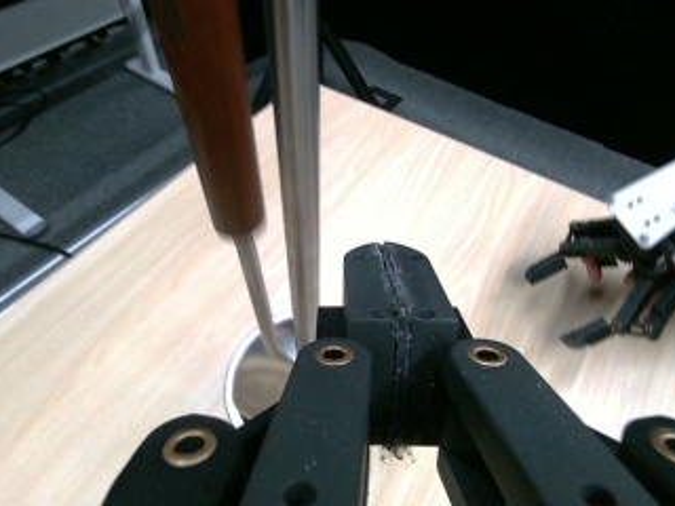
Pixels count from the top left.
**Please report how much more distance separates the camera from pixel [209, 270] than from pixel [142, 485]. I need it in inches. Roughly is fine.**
17 in.

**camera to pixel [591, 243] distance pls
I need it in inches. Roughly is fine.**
17 in.

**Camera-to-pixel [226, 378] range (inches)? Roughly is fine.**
16 in.

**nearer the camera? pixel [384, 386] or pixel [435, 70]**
Pixel [384, 386].

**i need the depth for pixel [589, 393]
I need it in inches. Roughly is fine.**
16 in.

